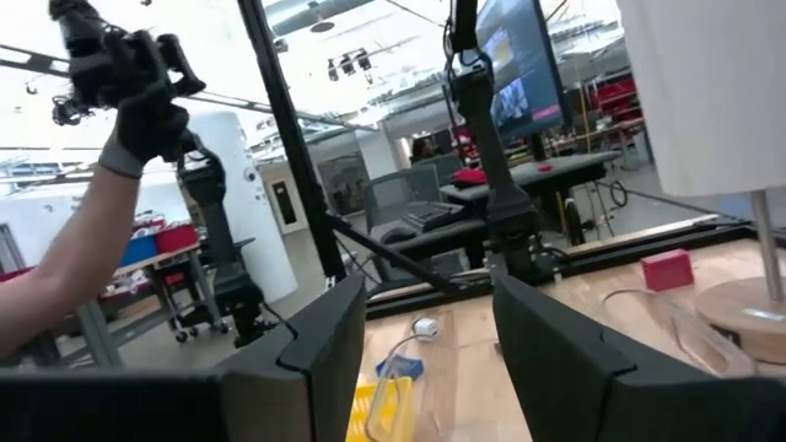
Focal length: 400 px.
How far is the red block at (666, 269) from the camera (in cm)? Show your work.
Real size ≈ 5.1 cm
Opposite edges: (663, 253), (671, 287)
Apparent size = sqrt((671 - 663)^2 + (287 - 253)^2) = 35 px
Distance = focal length * real size / apparent size = 400 * 5.1 / 35 = 58.3 cm
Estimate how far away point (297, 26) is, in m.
3.786
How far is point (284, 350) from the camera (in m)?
0.064
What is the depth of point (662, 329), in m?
0.483
